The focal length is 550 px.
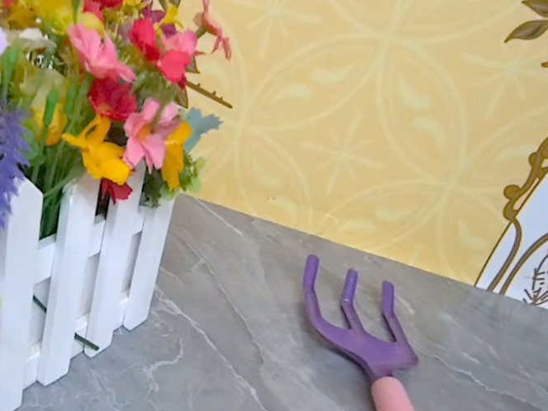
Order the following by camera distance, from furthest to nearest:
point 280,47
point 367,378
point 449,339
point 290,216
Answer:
1. point 290,216
2. point 280,47
3. point 449,339
4. point 367,378

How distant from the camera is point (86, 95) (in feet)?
0.69

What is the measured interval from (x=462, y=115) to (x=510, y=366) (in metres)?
0.19

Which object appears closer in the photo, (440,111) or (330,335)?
(330,335)

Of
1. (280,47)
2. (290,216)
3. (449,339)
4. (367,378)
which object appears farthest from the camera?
(290,216)

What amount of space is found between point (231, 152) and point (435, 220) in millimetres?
188

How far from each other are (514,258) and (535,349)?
108 mm

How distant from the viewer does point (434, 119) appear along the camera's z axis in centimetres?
52.8

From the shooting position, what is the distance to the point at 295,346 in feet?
1.24

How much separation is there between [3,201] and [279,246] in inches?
14.87

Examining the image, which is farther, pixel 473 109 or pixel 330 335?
pixel 473 109

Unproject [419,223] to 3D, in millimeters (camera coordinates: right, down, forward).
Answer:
(120, 19, 558)

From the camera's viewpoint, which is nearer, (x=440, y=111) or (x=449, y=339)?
(x=449, y=339)

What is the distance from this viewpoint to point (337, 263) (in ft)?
1.65

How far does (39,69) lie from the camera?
204 millimetres

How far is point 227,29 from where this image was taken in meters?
0.50

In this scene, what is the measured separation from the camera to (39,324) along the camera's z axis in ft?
0.83

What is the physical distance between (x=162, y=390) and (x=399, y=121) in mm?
320

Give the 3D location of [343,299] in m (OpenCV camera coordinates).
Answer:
(0.047, 0.067, 0.441)

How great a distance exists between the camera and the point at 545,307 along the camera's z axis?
582 mm

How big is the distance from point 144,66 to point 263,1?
0.29 metres

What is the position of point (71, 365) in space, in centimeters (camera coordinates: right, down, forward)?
(-11.3, 8.5, 29.0)

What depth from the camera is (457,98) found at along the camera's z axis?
20.55 inches
